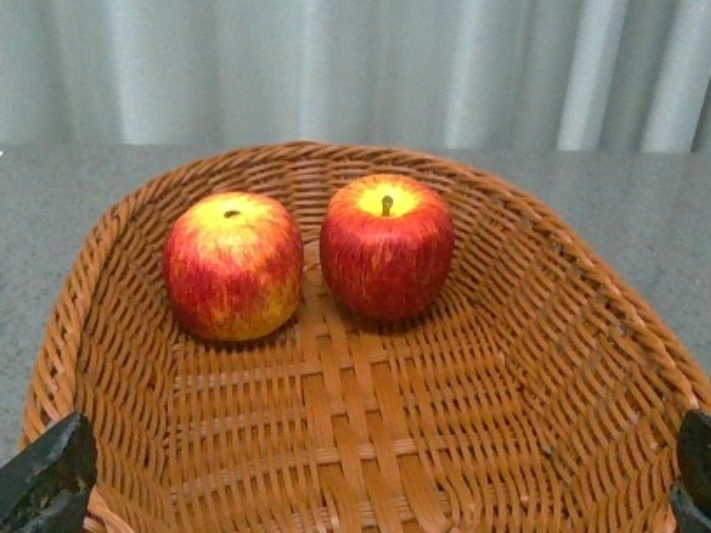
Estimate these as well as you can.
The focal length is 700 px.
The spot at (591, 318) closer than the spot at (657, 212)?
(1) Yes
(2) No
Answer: 1
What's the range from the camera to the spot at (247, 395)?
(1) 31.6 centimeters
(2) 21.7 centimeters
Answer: 1
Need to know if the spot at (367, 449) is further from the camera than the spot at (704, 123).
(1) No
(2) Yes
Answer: 1
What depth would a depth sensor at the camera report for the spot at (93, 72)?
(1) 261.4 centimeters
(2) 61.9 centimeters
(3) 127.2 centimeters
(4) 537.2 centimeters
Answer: 2
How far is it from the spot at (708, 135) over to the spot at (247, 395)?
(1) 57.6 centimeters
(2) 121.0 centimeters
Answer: 1
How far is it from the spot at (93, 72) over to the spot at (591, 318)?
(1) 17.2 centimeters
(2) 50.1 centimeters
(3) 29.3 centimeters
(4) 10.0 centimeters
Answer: 2
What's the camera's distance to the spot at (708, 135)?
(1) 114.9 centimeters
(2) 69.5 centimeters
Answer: 2
